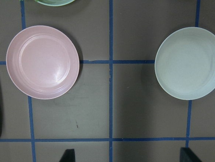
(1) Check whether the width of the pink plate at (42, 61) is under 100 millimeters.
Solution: no
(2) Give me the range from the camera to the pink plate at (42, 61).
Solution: The pink plate at (42, 61) sits 493 millimeters from the camera.
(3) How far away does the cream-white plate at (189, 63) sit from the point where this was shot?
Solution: The estimated depth of the cream-white plate at (189, 63) from the camera is 499 millimeters.
